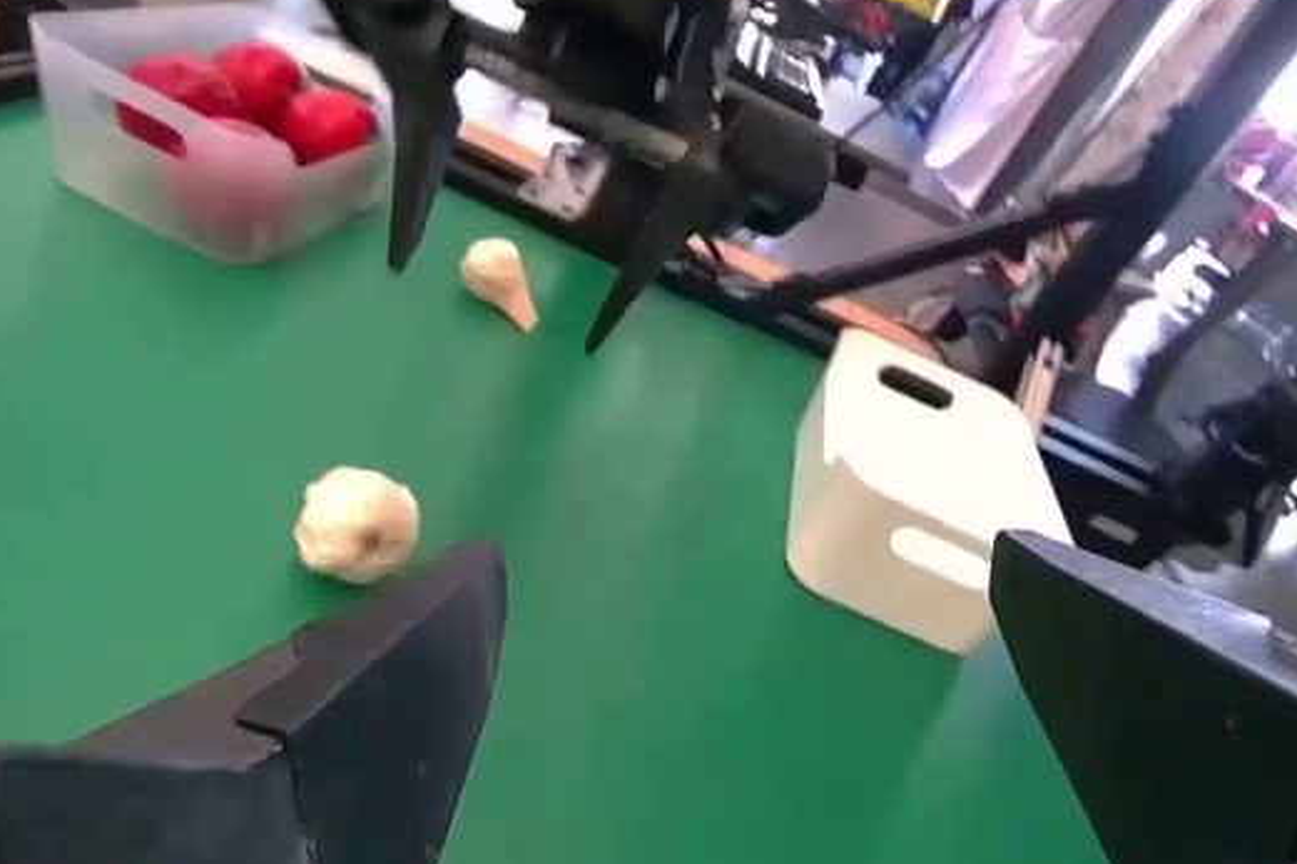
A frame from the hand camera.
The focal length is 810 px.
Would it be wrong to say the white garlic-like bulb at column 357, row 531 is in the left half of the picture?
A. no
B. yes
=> A
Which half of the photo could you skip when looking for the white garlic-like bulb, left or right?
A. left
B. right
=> B
